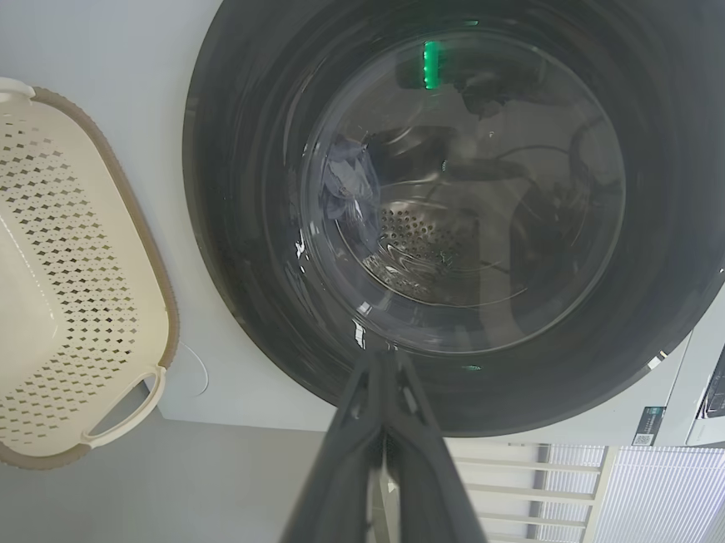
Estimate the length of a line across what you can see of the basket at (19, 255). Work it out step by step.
Actual size: about 28.9 cm
Endpoints: (19, 81), (19, 466)
Apparent size = 466 - 81 = 385 px
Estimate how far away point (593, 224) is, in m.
0.35
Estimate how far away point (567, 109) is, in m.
0.32
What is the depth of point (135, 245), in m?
0.43
